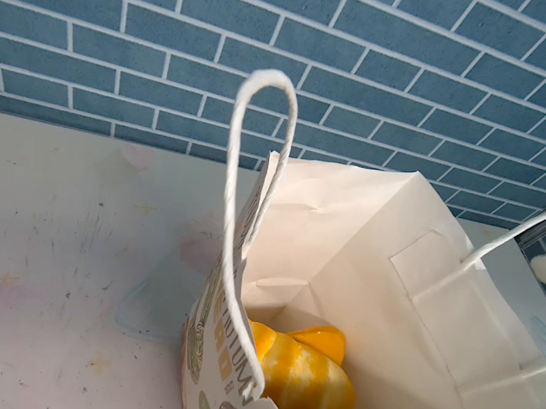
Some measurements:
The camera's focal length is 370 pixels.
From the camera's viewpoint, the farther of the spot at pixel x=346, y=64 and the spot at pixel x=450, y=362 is the spot at pixel x=346, y=64.
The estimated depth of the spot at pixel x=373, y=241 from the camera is 28.6 centimeters.
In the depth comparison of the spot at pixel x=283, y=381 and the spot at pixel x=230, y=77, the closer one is the spot at pixel x=283, y=381.
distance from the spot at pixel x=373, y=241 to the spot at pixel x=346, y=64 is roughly 34.7 centimeters
